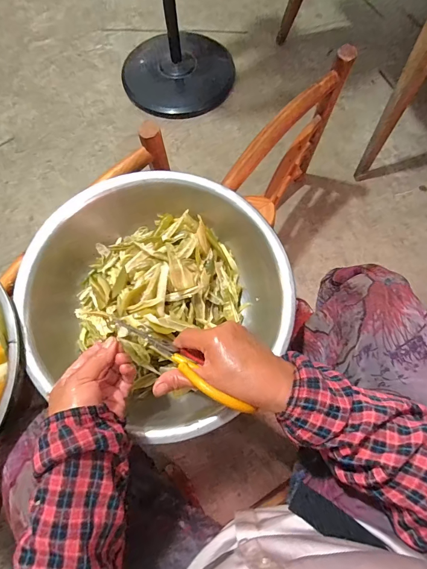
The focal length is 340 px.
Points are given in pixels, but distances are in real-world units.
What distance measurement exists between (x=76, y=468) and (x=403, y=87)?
39.57 inches

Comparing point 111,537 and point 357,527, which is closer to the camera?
point 111,537

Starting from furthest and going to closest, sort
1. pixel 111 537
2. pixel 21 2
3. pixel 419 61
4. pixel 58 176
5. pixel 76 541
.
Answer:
pixel 21 2
pixel 58 176
pixel 419 61
pixel 111 537
pixel 76 541

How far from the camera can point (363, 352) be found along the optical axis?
409mm

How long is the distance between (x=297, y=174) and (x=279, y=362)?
826mm

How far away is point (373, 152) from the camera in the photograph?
0.983 meters

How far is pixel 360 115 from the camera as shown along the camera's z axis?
1142mm

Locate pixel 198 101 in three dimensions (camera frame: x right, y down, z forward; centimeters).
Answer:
(-5.4, -64.1, 120.1)

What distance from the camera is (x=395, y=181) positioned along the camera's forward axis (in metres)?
1.071

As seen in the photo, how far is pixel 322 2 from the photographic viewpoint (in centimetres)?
141.0

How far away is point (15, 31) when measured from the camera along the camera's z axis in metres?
1.342

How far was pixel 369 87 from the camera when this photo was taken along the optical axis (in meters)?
1.195

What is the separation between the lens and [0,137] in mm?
1160

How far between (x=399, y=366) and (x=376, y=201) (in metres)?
0.816

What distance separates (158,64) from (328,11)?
0.690 m

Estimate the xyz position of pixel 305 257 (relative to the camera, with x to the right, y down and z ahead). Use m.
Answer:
(0.263, -0.077, 0.981)

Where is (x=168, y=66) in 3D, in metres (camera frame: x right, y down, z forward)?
(-0.161, -0.785, 1.230)

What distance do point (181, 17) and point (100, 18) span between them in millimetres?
330

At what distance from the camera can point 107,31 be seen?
4.415ft

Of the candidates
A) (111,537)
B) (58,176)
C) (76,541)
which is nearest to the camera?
(76,541)

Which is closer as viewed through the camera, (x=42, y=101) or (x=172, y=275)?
(x=172, y=275)

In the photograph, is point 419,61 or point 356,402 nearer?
point 356,402

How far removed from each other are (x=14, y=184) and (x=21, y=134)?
0.665 ft
